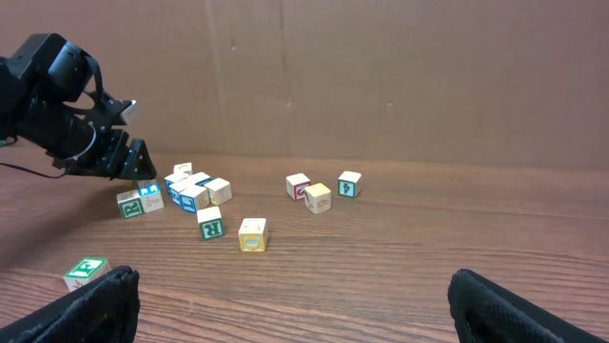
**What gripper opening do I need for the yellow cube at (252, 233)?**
Best guess: 35 mm.

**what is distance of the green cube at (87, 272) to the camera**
It's roughly 324 mm from the lens.

